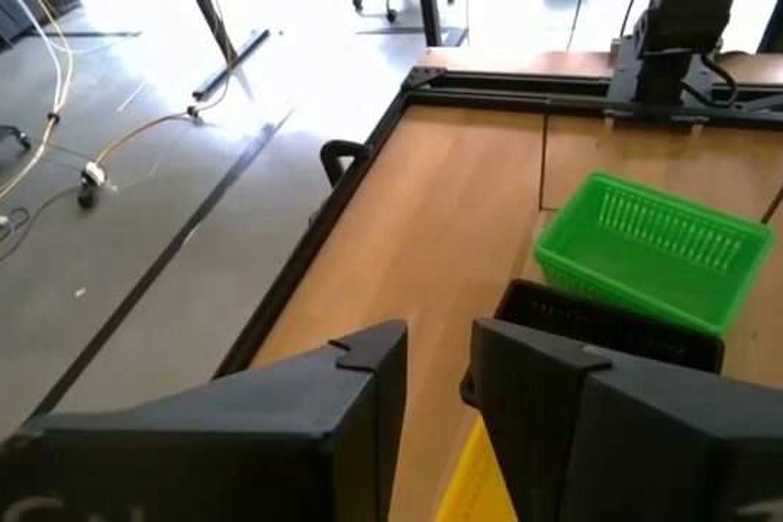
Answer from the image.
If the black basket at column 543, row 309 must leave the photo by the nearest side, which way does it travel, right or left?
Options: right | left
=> right
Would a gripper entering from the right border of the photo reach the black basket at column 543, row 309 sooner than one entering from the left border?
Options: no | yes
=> yes
